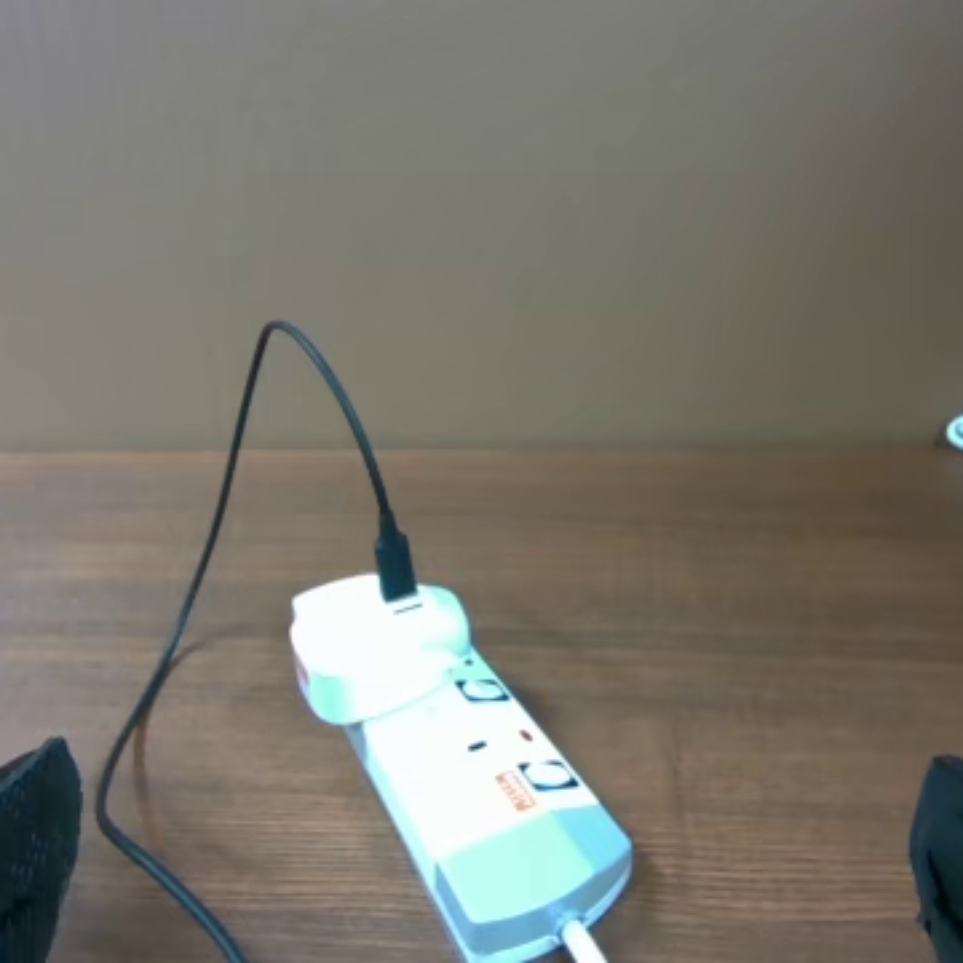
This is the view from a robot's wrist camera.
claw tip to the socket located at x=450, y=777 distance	0.229 meters
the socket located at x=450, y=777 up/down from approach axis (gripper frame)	0.156 meters down
